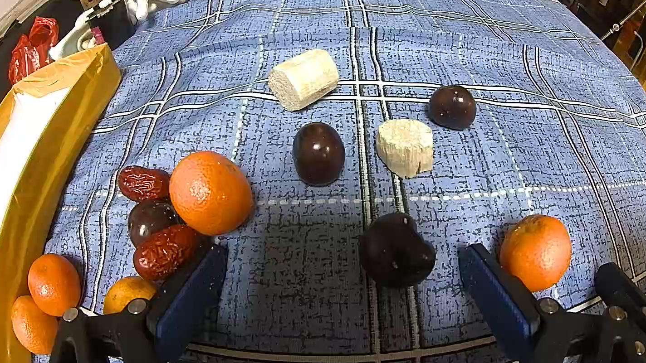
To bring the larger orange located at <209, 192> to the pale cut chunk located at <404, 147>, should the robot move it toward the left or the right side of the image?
Right

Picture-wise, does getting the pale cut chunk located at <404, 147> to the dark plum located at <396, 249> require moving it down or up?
Down

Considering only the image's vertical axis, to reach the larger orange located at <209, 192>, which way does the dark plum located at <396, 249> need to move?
Up

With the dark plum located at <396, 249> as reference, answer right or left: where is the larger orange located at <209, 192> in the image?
Left

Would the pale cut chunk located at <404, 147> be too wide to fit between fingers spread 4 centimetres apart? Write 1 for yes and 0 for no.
0

